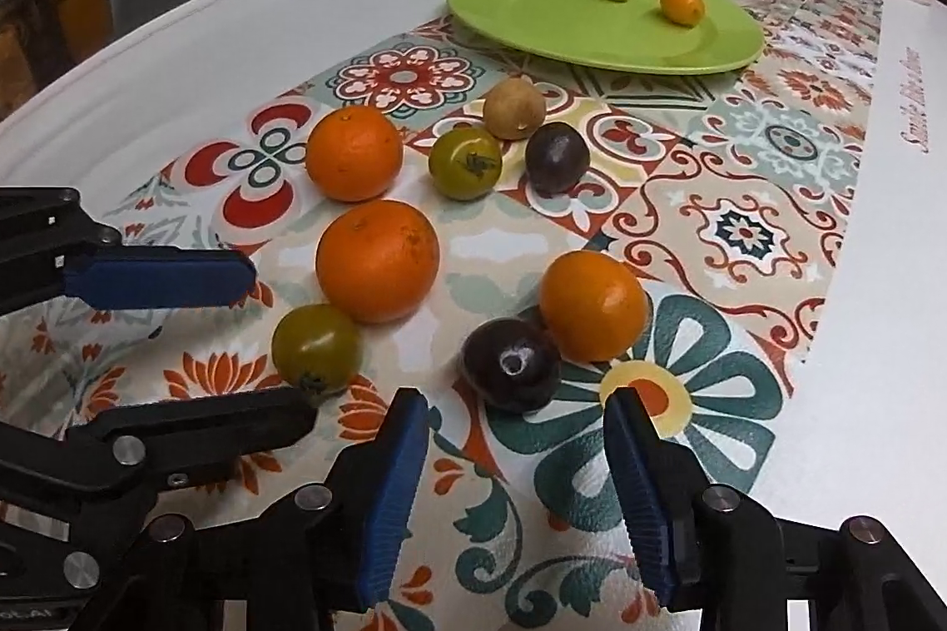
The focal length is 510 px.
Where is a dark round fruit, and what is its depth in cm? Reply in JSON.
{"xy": [510, 359], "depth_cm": 13.3}
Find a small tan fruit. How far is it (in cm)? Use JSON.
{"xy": [515, 107], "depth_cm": 21.6}
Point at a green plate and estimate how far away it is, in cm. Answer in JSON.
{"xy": [542, 6], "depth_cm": 34.2}
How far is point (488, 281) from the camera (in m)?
0.18
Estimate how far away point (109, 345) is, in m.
0.15
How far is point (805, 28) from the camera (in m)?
0.38
